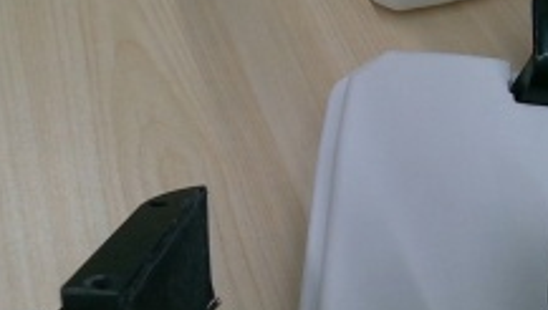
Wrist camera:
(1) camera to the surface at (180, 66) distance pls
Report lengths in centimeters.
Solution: Maybe 20.8 cm.
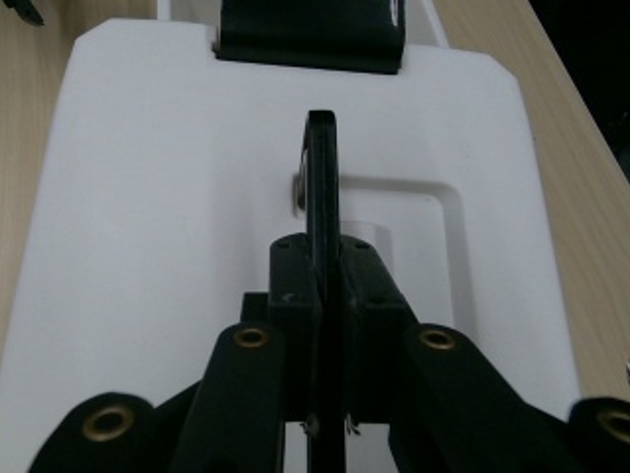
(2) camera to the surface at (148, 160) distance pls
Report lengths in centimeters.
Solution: Maybe 12.9 cm.
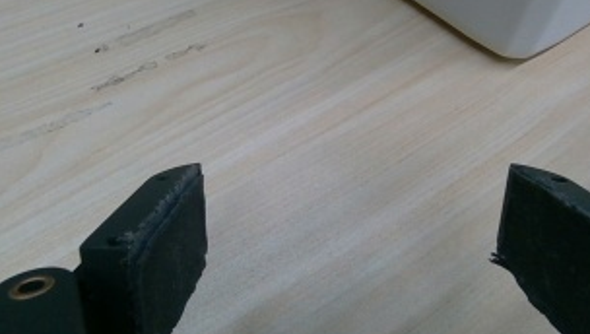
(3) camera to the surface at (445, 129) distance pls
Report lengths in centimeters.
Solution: Maybe 16.2 cm.
